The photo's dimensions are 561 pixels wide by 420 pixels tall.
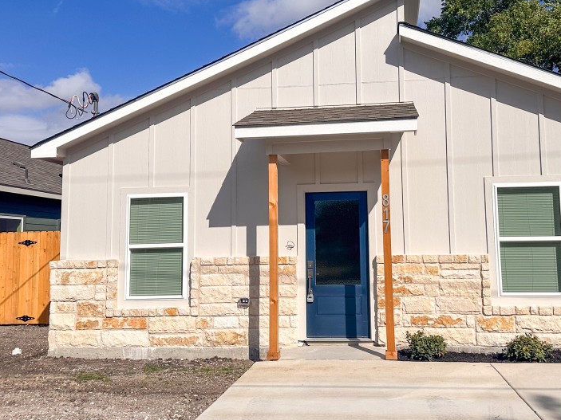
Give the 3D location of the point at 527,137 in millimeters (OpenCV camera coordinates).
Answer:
(3483, -1023, 7512)

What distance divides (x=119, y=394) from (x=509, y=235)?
213 inches

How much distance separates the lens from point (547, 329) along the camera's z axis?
7.30 meters

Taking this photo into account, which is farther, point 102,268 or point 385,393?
point 102,268

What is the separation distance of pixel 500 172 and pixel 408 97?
1.70 m

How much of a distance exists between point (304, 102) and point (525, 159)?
3314 mm

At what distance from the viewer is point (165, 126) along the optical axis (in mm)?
8622

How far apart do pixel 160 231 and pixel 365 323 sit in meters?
3.36

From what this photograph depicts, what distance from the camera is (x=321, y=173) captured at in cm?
820

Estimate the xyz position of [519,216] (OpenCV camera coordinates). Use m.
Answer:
(3.35, 0.09, 7.52)

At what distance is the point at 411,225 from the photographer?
776 centimetres

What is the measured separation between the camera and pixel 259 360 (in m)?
7.89

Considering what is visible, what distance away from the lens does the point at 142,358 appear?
27.5 ft

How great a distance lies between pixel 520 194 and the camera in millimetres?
7534

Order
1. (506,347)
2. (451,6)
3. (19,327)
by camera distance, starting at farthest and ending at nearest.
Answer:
(451,6)
(19,327)
(506,347)

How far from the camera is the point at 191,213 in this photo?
333 inches

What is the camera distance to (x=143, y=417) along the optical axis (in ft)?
18.6

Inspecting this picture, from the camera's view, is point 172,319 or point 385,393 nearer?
point 385,393

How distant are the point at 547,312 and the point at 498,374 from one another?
1.41m

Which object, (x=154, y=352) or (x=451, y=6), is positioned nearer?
(x=154, y=352)

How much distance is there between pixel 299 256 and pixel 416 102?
112 inches

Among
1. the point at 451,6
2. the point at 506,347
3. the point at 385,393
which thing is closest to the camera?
the point at 385,393

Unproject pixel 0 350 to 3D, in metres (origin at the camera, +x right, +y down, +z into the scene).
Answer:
(-4.68, 2.35, 9.88)
